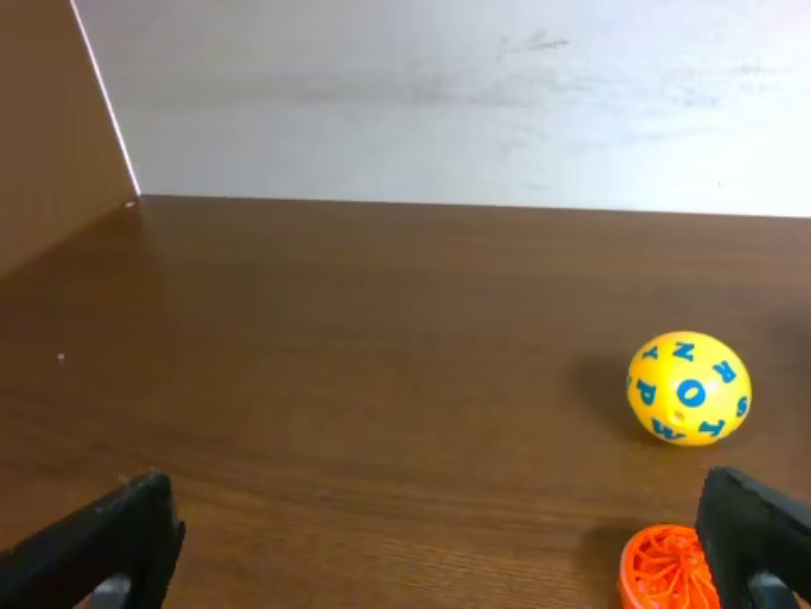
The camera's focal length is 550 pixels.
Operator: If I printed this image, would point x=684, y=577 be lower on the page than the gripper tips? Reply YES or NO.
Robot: YES.
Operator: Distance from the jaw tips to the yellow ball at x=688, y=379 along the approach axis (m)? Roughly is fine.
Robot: 0.17m.
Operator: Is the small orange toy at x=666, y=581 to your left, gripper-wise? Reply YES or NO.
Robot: NO.
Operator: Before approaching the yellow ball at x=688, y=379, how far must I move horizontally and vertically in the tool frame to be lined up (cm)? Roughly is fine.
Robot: 13cm right, 9cm down.
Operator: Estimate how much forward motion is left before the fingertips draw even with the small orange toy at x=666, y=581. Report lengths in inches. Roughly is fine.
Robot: 3in.
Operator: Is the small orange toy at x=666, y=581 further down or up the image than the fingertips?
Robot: Down.
